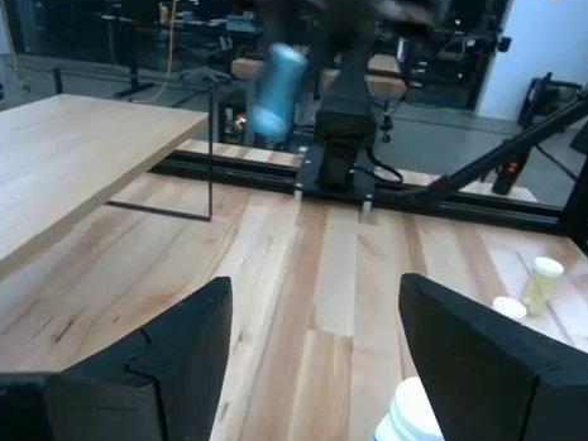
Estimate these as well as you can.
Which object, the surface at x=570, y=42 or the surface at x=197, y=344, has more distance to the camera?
the surface at x=570, y=42
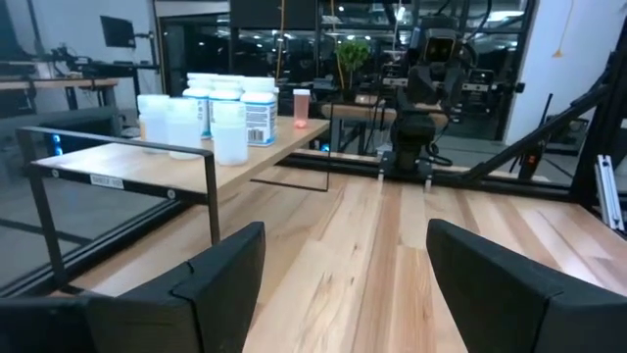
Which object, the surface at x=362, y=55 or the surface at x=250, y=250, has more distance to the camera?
the surface at x=362, y=55
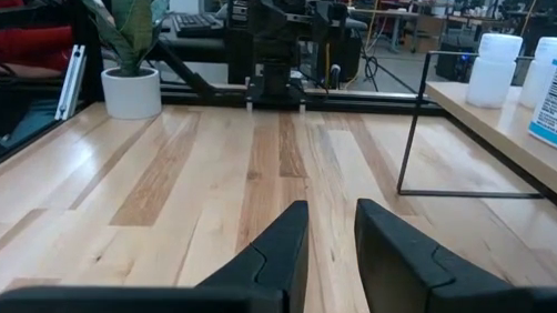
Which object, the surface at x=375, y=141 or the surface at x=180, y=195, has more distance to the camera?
the surface at x=375, y=141
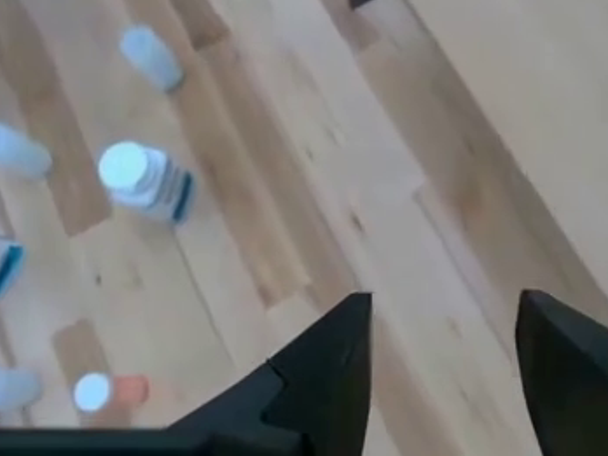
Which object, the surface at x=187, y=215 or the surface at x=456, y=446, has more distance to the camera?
the surface at x=187, y=215
